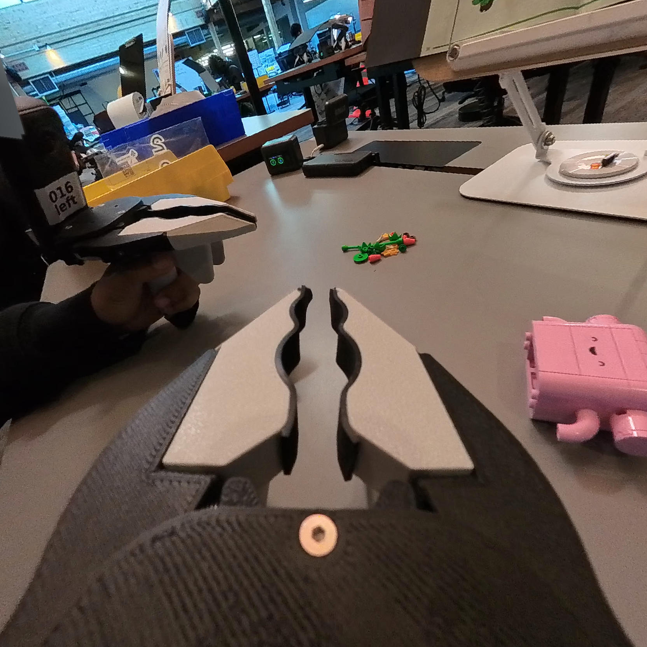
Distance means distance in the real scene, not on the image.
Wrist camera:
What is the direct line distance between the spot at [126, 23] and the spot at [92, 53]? About 66.7 centimetres apart.
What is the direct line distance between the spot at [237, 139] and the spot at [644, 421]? About 91.4 centimetres apart.
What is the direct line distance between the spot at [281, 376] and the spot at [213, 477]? About 3.0 centimetres apart.
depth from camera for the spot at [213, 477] Roughly 6.3 centimetres.
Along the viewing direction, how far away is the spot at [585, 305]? Close to 21.4 centimetres.
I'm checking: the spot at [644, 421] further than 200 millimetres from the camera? No
